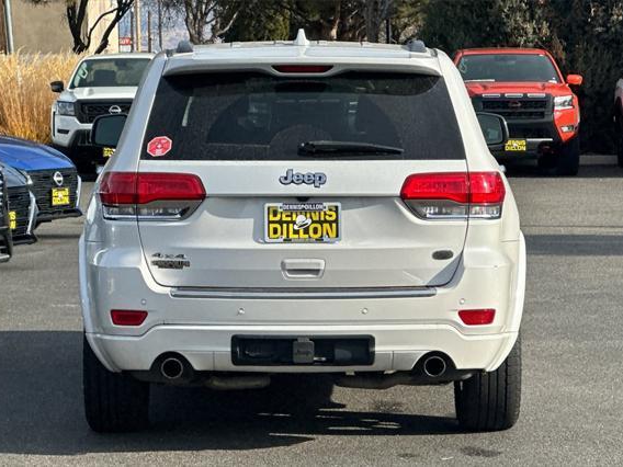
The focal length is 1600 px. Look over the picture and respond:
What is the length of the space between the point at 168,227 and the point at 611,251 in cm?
851

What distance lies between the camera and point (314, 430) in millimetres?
7316

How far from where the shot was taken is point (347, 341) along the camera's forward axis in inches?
253

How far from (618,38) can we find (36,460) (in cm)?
2104

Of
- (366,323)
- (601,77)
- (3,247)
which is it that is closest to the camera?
(366,323)

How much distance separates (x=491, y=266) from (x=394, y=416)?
136 centimetres

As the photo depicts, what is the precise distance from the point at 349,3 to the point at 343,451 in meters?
51.0

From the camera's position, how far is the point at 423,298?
6.42m

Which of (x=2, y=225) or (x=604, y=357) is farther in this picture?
(x=2, y=225)

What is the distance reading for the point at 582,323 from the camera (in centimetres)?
1032

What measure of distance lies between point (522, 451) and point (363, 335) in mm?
972

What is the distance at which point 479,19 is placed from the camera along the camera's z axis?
27.2 metres

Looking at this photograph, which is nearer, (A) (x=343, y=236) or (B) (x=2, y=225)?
(A) (x=343, y=236)

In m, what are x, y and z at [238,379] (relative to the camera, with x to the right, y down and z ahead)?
(-0.30, 0.61, 6.64)

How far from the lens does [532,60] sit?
2331cm

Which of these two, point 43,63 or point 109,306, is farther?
point 43,63

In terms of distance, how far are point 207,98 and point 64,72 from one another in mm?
24622

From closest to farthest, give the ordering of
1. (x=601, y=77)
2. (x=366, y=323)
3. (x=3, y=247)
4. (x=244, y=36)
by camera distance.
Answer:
(x=366, y=323) → (x=3, y=247) → (x=601, y=77) → (x=244, y=36)

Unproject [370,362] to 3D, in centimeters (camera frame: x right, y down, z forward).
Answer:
(23, 52, 642)

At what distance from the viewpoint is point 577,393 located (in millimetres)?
8114

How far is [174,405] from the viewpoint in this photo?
786 centimetres

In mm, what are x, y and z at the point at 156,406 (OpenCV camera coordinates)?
(-757, 843, 7822)

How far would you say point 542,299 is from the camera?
11.4m
